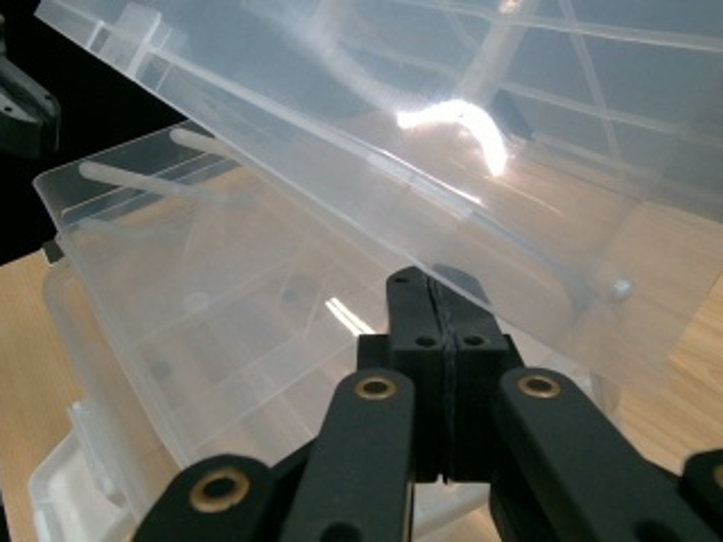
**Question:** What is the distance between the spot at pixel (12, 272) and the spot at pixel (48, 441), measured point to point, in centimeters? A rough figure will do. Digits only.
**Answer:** 25

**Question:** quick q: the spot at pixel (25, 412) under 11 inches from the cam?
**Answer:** no

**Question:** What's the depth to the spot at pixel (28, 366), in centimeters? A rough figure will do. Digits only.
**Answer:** 41

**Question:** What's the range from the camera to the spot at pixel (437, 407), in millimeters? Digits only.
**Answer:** 79

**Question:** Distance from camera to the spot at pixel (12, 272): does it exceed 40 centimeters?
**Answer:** yes

